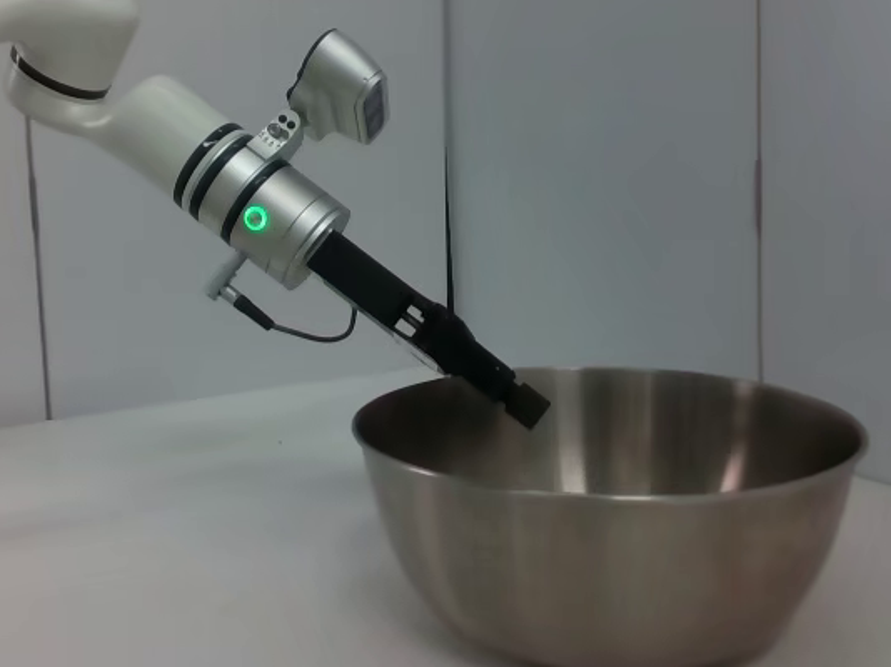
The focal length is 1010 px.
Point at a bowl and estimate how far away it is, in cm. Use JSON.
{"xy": [608, 526], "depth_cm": 36.7}
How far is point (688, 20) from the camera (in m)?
0.746
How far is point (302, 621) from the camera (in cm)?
47.0
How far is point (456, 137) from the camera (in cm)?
103.7
